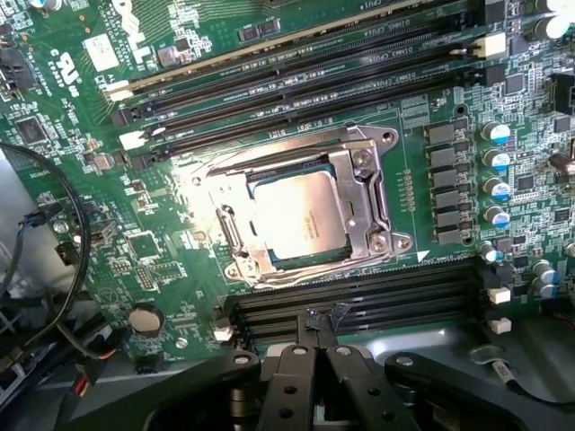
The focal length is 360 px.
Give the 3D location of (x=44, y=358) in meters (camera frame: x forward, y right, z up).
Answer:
(0.247, -0.172, -0.099)

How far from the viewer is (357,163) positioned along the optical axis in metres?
0.160

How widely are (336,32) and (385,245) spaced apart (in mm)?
100

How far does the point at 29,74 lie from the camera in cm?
16.1

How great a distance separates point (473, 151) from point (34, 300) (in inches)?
11.26

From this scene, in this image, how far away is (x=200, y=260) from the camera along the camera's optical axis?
20.0cm

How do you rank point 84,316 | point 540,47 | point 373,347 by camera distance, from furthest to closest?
point 84,316
point 373,347
point 540,47

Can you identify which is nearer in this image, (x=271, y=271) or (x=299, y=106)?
(x=299, y=106)

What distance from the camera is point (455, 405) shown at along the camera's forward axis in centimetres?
8.4

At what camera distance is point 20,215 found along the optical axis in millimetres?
217

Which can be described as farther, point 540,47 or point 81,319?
point 81,319

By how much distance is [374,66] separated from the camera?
0.146 m

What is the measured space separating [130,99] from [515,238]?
19.8 cm

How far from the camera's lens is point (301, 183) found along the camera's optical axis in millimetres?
165

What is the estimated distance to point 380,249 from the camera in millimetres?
178

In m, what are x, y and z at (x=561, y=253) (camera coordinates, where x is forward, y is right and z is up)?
(0.178, 0.139, -0.017)

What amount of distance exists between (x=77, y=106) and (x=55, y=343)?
17.7 centimetres

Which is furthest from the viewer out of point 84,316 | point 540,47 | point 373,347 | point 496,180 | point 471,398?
point 84,316

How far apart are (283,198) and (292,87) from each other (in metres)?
0.050

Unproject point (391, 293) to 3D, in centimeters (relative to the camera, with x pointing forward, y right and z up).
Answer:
(19.3, 5.7, -4.0)

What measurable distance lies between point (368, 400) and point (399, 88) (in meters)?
0.121

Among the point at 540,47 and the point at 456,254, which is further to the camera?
the point at 456,254

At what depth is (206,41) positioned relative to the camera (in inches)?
5.88
